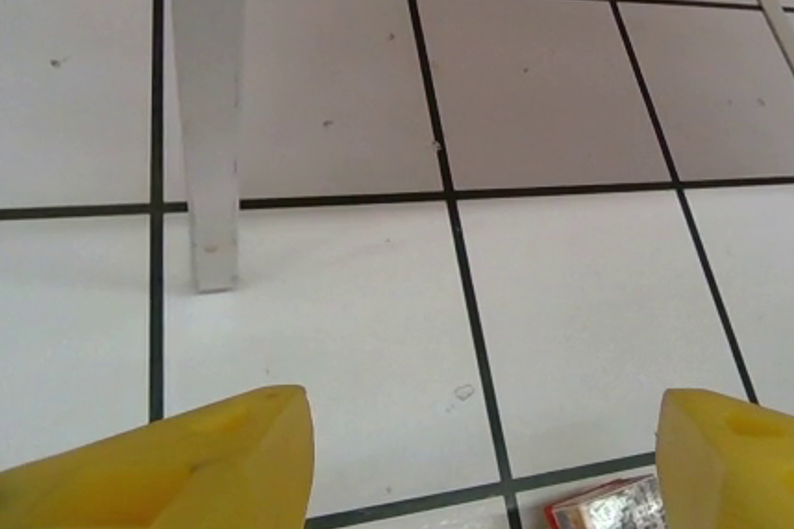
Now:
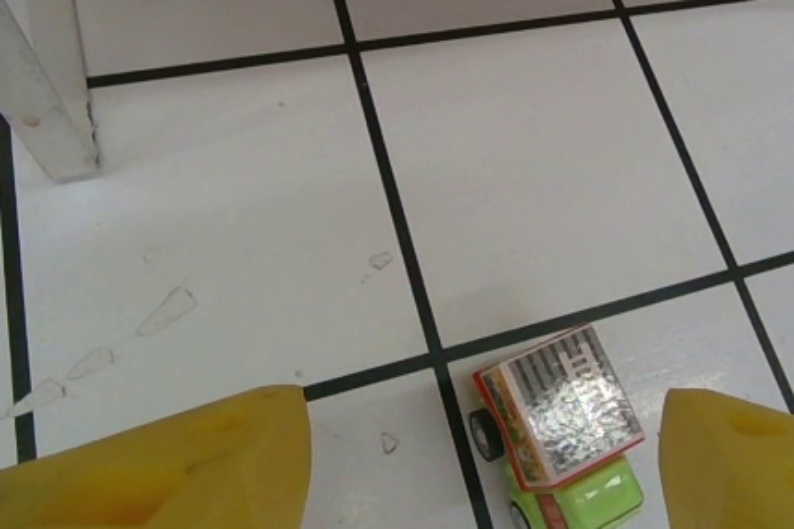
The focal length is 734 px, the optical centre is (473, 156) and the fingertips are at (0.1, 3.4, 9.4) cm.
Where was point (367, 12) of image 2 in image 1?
[464, 164]
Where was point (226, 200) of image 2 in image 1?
[337, 323]
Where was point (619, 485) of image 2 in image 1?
out of view
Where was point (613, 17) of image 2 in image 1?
[669, 189]
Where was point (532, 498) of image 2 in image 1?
out of view
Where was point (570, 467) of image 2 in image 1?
out of view
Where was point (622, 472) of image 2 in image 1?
out of view
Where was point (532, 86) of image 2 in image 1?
[598, 244]
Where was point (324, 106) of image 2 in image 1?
[424, 246]
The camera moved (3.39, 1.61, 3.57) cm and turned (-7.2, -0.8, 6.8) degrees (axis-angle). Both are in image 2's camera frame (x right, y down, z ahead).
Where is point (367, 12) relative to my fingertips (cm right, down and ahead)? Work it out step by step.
In image 1: (464, 164)
Lens distortion: small
Without the rotation = (464, 164) rotated by (7.2, 0.8, -6.8) degrees = (470, 72)
Disparity in x = 470 - 367 = 103 px
Pixels from centre = 470 - 473 = -3 px
Depth = (focal length * move right - pixels from centre * move ahead) / disparity = (734 * 3.39 - (-3) * 3.57) / 103 = (2488.26 - (-10.71)) / 103 = 2498.97 / 103 = 24.3 cm
Right of the camera = (x - centre x) * depth / focal length = (367 - 473) * 24.3 / 734 = -3.5 cm
Down from the camera = (y - centre y) * depth / focal length = (12 - 156) * 24.3 / 734 = -4.8 cm
From the fingertips = (right, down, depth) - fingertips = (-3.5, -4.8, 24.3) - (0.1, 3.4, 9.4) = (-3.6, -8.2, 14.9) cm
Between the fingers? no
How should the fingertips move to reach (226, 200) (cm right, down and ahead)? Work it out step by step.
In image 1: (337, 323)
Lens distortion: small
Without the rotation = (337, 323) rotated by (7.2, 0.8, -6.8) degrees = (365, 242)
Disparity in x = 365 - 226 = 139 px
Pixels from centre = 365 - 473 = -108 px
Depth = (focal length * move right - pixels from centre * move ahead) / disparity = (734 * 3.39 - (-108) * 3.57) / 139 = (2488.26 - (-385.56)) / 139 = 2873.82 / 139 = 20.7 cm
Right of the camera = (x - centre x) * depth / focal length = (226 - 473) * 20.7 / 734 = -7.0 cm
Down from the camera = (y - centre y) * depth / focal length = (200 - 156) * 20.7 / 734 = 1.2 cm
From the fingertips = (right, down, depth) - fingertips = (-7.0, 1.2, 20.7) - (0.1, 3.4, 9.4) = (-7.1, -2.2, 11.3) cm
Between the fingers? no
